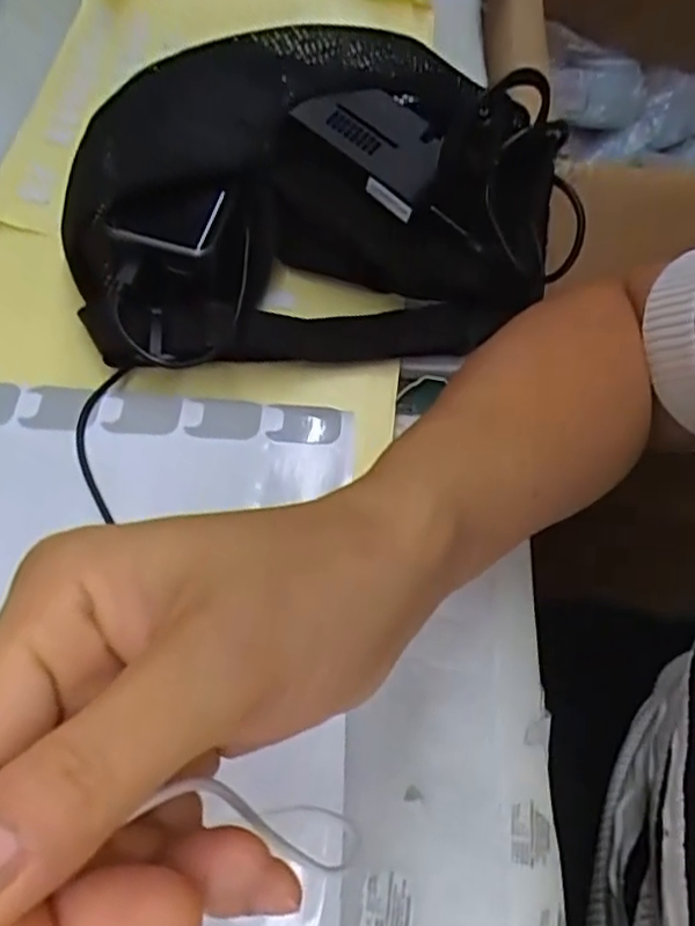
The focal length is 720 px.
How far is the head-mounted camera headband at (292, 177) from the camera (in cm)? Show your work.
Opposite edges: (63, 222), (583, 206)
Actual size ≈ 26.3 cm
Size in the image = √((583 - 63)² + (222 - 206)²) = 520 px
Distance from the camera = focal length × actual size / size in the image = 720 × 26.3 / 520 = 36.4 cm
